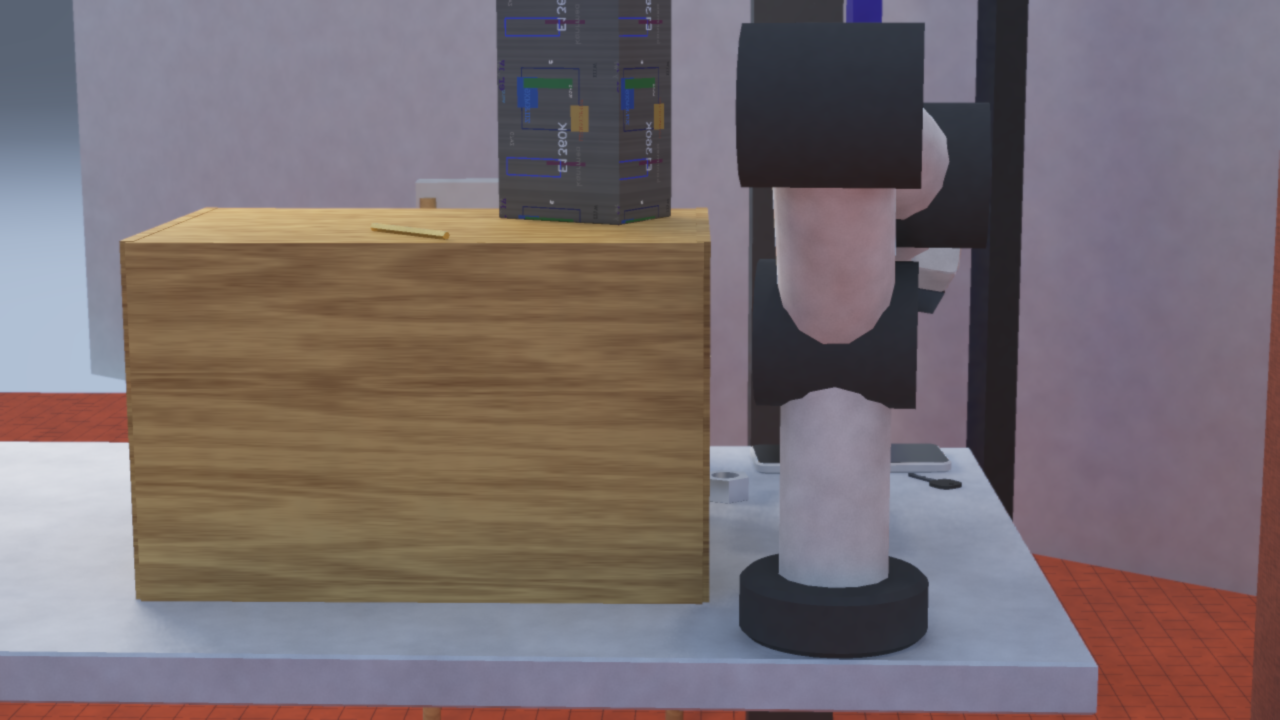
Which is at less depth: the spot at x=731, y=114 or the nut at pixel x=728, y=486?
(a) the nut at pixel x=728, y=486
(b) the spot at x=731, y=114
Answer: a
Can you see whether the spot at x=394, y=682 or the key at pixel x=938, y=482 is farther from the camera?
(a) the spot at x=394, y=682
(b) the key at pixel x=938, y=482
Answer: b
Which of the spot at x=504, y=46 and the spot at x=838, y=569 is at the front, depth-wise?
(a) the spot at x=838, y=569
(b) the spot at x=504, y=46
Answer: a
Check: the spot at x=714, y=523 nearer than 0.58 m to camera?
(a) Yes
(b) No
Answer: b
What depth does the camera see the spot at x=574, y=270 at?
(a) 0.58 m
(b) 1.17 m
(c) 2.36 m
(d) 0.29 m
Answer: b
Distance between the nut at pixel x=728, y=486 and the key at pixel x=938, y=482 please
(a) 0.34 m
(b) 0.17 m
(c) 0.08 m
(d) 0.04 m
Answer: b
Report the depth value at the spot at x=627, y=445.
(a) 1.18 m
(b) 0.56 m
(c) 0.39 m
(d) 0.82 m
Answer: a
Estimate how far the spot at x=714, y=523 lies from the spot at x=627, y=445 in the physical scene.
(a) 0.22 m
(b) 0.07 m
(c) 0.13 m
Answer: a
